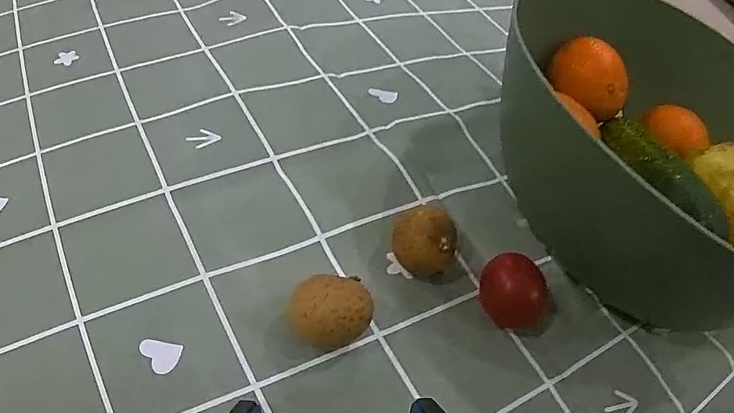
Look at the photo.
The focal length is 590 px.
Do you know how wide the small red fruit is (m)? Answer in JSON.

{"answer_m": 0.026}

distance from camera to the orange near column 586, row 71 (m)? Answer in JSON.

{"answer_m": 0.260}

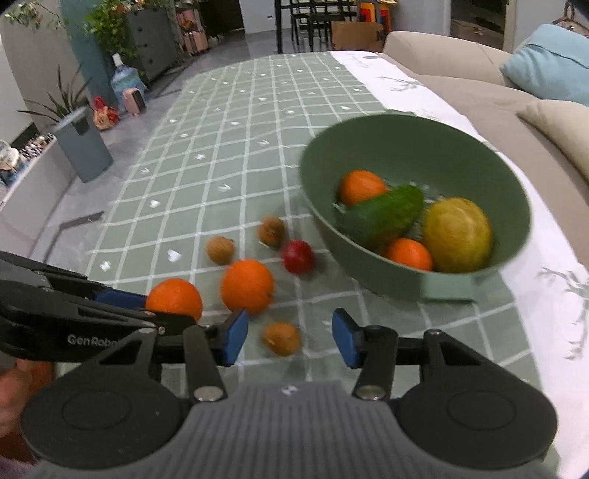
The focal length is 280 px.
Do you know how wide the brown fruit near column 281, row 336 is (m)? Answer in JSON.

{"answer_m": 0.028}

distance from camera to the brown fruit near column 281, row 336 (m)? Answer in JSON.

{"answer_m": 0.187}

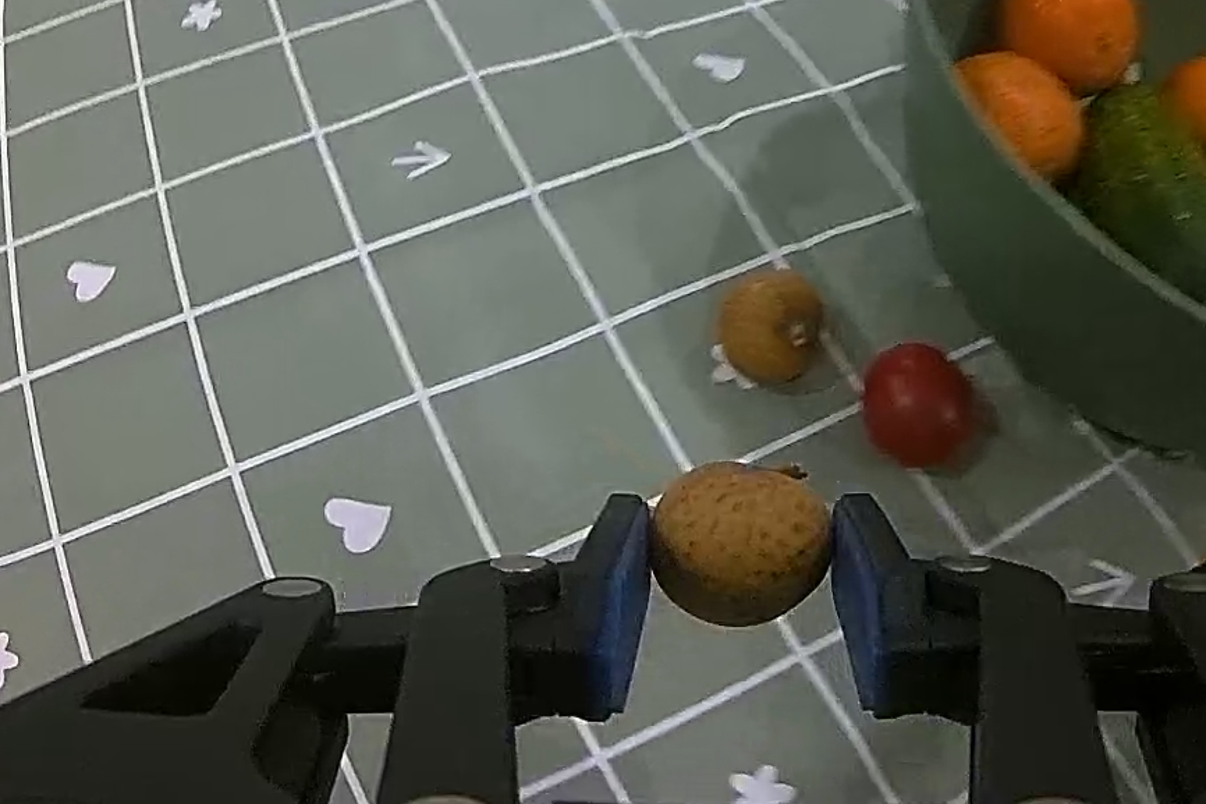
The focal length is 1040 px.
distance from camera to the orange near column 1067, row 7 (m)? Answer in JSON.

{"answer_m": 0.291}

